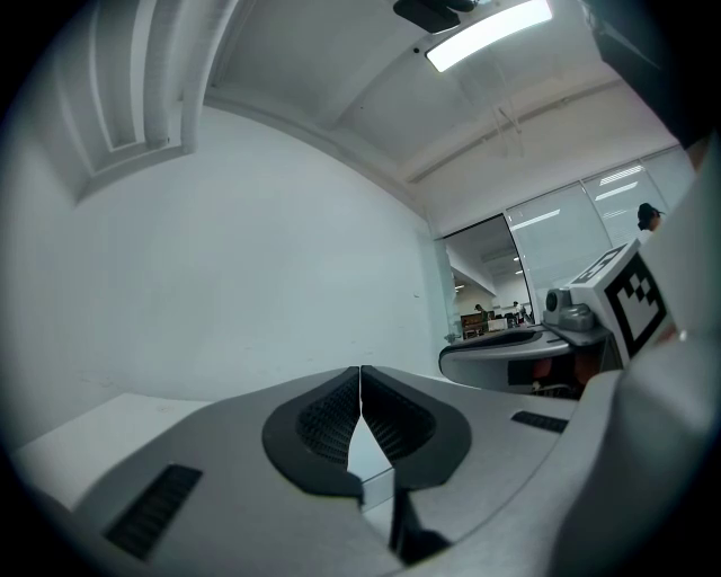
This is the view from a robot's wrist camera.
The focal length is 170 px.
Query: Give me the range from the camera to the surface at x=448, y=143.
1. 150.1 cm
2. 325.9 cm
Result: 1
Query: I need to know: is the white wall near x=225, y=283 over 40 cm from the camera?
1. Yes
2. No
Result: 1
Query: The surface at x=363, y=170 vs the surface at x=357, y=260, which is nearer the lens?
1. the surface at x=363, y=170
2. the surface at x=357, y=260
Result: 2
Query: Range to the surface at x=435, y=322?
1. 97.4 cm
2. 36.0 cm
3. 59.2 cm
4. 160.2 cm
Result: 4
